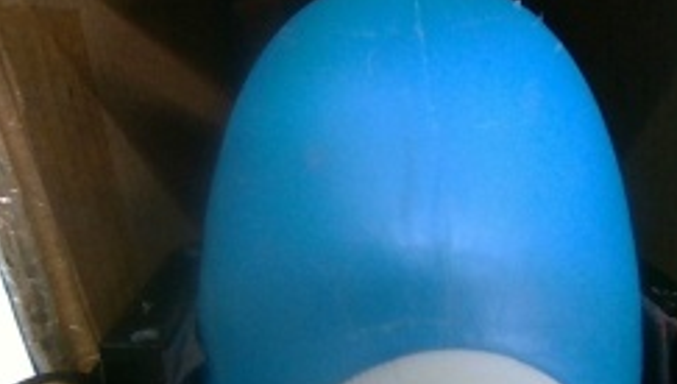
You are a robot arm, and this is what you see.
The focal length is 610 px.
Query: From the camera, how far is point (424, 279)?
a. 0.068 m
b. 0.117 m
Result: a. 0.068 m
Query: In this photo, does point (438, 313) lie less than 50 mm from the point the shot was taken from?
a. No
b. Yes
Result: a. No
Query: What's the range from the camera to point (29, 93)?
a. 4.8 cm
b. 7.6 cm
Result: b. 7.6 cm
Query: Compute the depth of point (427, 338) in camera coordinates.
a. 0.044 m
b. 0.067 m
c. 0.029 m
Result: b. 0.067 m
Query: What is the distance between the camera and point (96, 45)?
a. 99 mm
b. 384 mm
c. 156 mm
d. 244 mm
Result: a. 99 mm
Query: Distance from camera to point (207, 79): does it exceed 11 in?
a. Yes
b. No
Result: b. No
